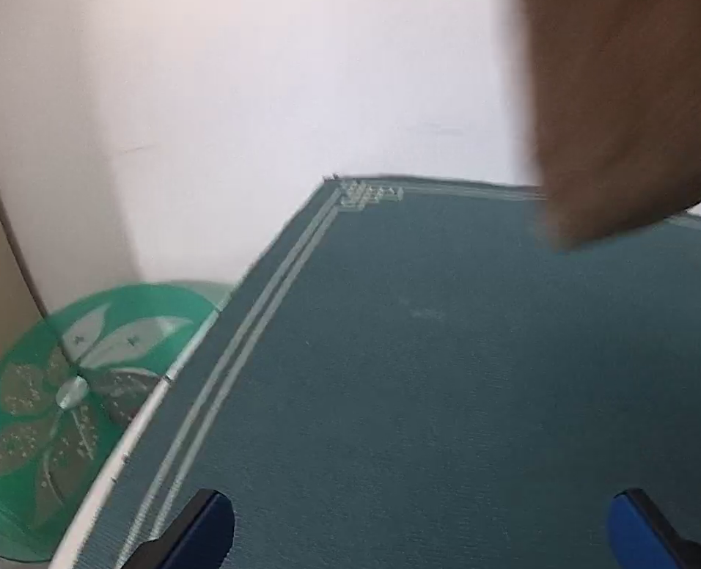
Judging by depth only, is the teal woven mat at pixel (430,412) nearer to the viewer than the round white table at pixel (246,45)? Return a boolean. True
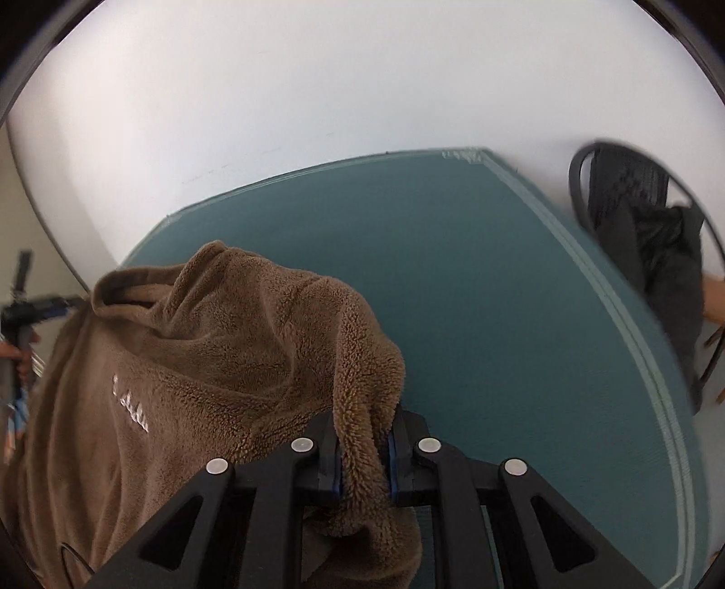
Judging by depth only, is point (390,94) nearer to the viewer than point (577,485)? Return a boolean. False
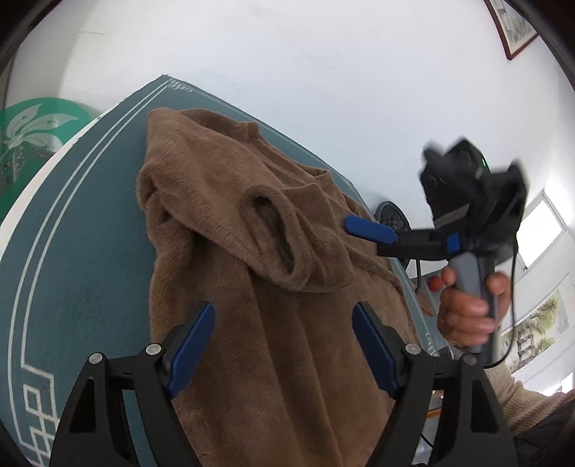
Judging by depth only, is point (252,71) nearer to the viewer than the brown fleece garment at pixel (259,252)? Return a boolean. False
